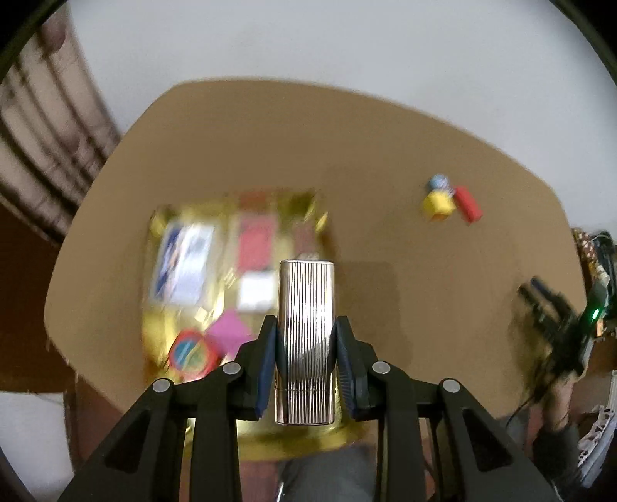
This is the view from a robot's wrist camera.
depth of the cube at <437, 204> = 26.9cm
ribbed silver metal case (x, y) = <306, 309>
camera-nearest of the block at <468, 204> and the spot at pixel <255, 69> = the block at <468, 204>
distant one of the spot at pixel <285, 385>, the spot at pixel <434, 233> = the spot at pixel <434, 233>
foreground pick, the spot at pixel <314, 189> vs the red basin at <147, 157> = red basin not visible
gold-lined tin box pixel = <154, 331>
